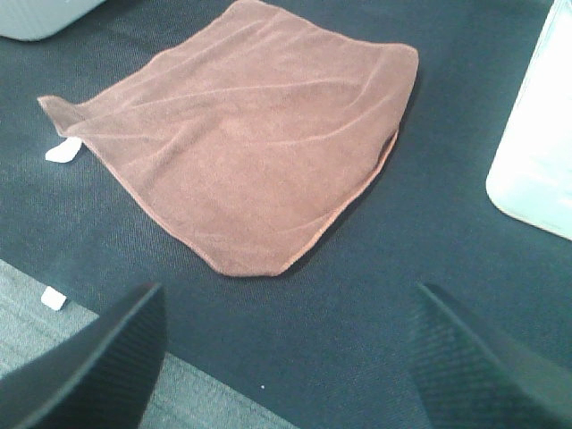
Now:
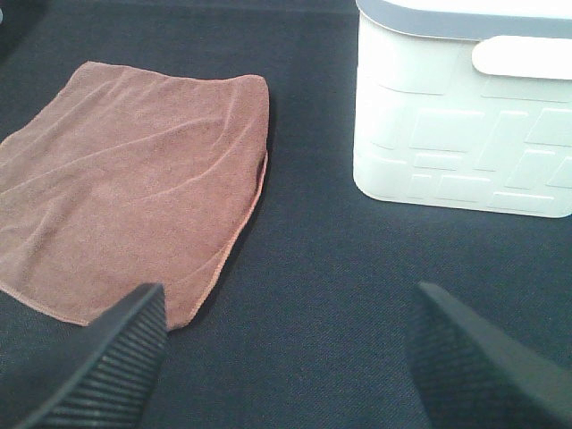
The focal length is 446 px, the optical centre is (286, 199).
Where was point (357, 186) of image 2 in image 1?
[487, 192]
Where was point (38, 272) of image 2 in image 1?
[159, 184]
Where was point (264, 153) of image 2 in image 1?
[395, 130]
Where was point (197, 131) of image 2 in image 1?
[332, 91]
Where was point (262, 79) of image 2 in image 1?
[414, 52]
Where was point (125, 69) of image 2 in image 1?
[279, 11]
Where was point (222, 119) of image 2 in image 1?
[360, 84]
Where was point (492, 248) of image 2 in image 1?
out of view
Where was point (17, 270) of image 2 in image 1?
[142, 177]
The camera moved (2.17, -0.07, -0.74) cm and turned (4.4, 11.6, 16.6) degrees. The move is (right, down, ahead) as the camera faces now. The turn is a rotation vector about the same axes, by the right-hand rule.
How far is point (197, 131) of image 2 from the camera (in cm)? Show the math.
Same point in image 1: (332, 91)
Lens distortion: small
With the camera's turn undone = (332, 91) rotated by (-4.4, -11.6, -16.6) degrees = (215, 130)
Parallax in x = 215 − 197 = 18 px
Pixels from centre = 215 − 286 = -71 px
Depth = (focal length × move right − pixels from centre × move ahead) / parallax = (446 × 2.17 − (-71) × (-0.74)) / 18 = (967.82 − 52.54) / 18 = 915.28 / 18 = 50.8 cm
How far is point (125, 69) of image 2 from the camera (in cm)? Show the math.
Same point in image 1: (279, 11)
Lens distortion: small
With the camera's turn undone = (279, 11) rotated by (-4.4, -11.6, -16.6) degrees = (140, 67)
Parallax in x = 140 − 125 = 15 px
Pixels from centre = 140 − 286 = -146 px
Depth = (focal length × move right − pixels from centre × move ahead) / parallax = (446 × 2.17 − (-146) × (-0.74)) / 15 = (967.82 − 108.04) / 15 = 859.78 / 15 = 57.3 cm
